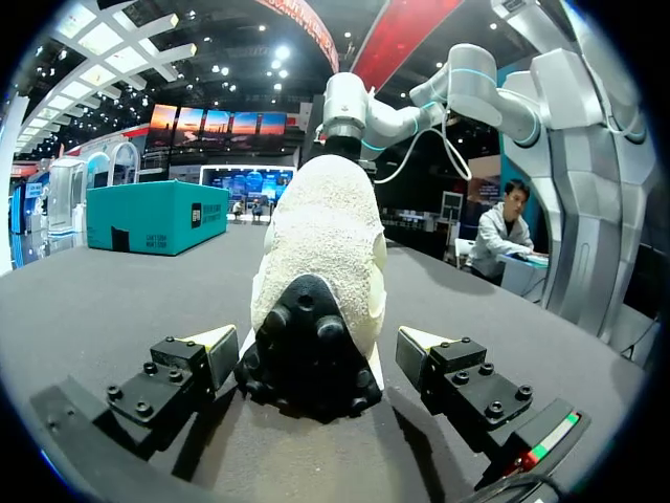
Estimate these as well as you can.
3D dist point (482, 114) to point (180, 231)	698 mm.
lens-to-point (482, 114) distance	344 mm.
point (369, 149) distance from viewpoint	552 mm.
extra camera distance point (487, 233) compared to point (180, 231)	879 mm.
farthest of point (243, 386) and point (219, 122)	Point (219, 122).
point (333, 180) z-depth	88 mm.
